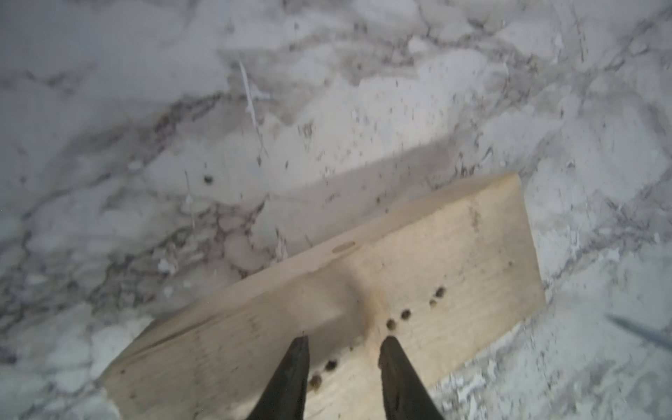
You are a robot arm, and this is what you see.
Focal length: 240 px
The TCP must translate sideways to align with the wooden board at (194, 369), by 5.2 centimetres left.
